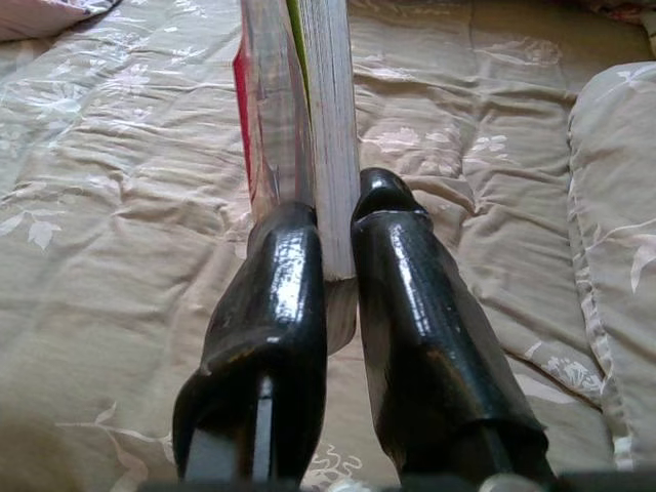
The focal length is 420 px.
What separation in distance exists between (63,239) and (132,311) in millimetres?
137

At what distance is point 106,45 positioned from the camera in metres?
0.728

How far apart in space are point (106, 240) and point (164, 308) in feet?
0.397

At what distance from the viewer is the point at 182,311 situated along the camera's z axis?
0.413m

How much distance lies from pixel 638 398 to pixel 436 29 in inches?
27.31

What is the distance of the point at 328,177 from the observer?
0.078m

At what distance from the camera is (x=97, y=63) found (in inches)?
27.34

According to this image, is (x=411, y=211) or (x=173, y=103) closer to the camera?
(x=411, y=211)

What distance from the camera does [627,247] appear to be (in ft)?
1.238

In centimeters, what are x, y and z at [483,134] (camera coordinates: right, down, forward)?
(23.1, -15.4, 59.6)

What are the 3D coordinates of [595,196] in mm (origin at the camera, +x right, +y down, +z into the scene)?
(296, -49, 446)

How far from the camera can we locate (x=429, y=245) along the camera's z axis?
69 mm

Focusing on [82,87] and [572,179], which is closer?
[572,179]

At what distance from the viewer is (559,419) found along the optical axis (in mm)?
345

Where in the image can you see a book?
(298, 114)

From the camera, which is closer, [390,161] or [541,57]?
[390,161]

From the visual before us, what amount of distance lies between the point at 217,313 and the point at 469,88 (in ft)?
2.241

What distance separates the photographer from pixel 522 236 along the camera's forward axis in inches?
18.83
